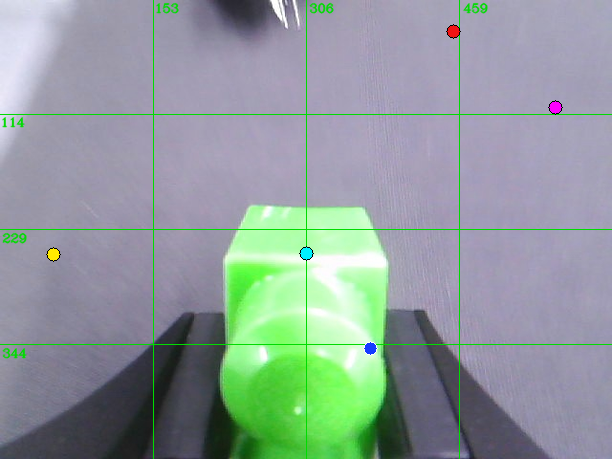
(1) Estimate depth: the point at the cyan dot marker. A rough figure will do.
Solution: about 10 cm
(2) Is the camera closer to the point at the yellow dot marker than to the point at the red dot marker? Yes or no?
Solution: yes
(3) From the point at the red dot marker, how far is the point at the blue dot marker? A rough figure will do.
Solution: about 41 cm
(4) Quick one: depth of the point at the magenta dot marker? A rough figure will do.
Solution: about 38 cm
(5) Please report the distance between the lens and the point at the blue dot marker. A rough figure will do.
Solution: about 8 cm
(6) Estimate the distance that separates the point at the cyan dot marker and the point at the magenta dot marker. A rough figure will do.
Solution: about 36 cm
